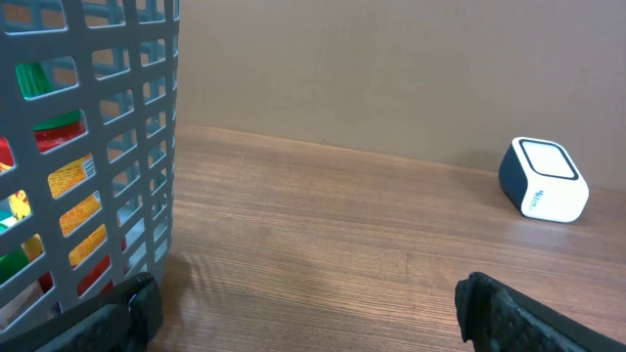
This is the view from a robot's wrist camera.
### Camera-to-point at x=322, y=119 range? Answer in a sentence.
The point at x=322, y=119 lies at roughly 61.7 cm from the camera.

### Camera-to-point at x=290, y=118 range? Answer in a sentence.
The point at x=290, y=118 lies at roughly 62.5 cm from the camera.

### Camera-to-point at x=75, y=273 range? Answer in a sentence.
The point at x=75, y=273 lies at roughly 16.1 cm from the camera.

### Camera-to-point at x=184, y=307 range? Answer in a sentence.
The point at x=184, y=307 lies at roughly 28.3 cm from the camera.

